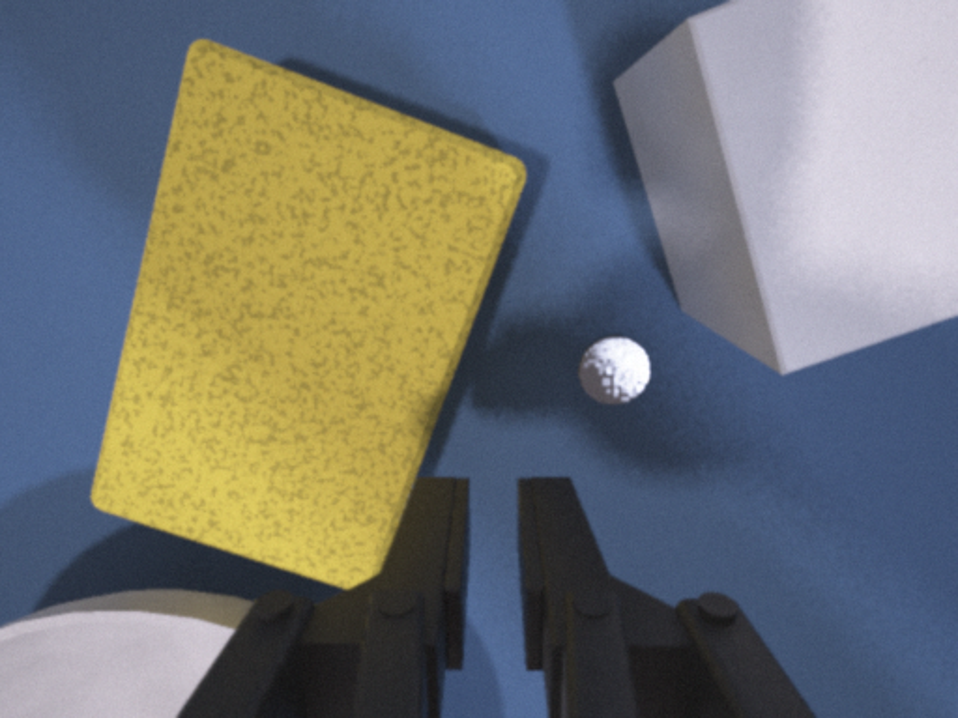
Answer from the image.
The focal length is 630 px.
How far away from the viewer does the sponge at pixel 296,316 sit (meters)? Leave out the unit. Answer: 0.139
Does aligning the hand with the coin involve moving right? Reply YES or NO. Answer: YES.
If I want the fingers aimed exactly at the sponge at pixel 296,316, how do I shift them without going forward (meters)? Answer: left by 0.044, up by 0.030
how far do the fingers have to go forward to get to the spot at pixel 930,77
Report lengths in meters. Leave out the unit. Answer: 0.006
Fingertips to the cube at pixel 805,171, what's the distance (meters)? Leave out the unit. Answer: 0.080
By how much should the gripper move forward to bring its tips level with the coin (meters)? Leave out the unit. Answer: 0.067
